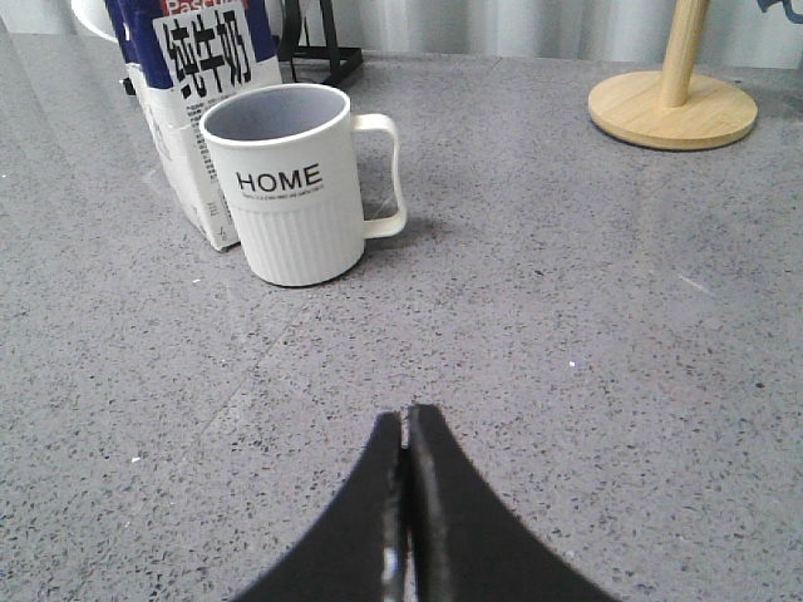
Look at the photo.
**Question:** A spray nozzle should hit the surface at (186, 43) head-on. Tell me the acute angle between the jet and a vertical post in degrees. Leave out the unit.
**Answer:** 88

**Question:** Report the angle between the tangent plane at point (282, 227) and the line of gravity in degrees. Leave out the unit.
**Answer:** 7

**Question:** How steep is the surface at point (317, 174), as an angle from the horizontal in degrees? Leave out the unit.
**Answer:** 83

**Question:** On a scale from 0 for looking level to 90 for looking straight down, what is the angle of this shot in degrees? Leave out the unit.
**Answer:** 39

